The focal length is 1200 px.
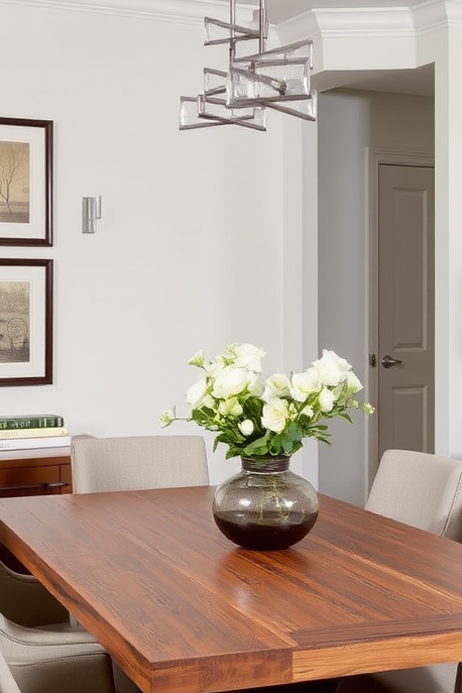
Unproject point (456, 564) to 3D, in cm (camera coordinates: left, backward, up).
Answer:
(-50, -261, -48)

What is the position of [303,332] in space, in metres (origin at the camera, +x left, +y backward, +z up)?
(-0.34, -5.57, 0.07)

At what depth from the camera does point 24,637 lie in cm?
292

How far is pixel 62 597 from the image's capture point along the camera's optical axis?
2.46 m

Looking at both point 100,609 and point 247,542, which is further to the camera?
point 247,542

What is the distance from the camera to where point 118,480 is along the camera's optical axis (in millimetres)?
3944

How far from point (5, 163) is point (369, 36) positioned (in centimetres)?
169

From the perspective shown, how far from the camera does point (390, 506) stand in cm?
349

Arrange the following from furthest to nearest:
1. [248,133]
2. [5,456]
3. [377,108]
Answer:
[377,108] → [248,133] → [5,456]

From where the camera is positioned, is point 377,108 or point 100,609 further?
point 377,108

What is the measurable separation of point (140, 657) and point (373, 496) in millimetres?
1711

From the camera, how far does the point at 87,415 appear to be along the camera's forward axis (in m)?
5.19

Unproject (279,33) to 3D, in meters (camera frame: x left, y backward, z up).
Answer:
(-0.23, -5.56, 1.45)

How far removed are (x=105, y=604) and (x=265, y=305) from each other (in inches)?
133

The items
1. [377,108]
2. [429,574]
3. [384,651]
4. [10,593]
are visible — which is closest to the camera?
[384,651]

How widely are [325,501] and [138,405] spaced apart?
75.5 inches

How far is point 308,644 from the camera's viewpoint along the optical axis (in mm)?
2005

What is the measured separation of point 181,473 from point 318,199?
281 centimetres

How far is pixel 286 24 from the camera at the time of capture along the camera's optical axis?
5.49 metres

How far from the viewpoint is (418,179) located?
22.5ft

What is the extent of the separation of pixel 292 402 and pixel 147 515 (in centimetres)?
82

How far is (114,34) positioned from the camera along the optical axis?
17.0 feet

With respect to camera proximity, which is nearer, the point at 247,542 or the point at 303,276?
the point at 247,542
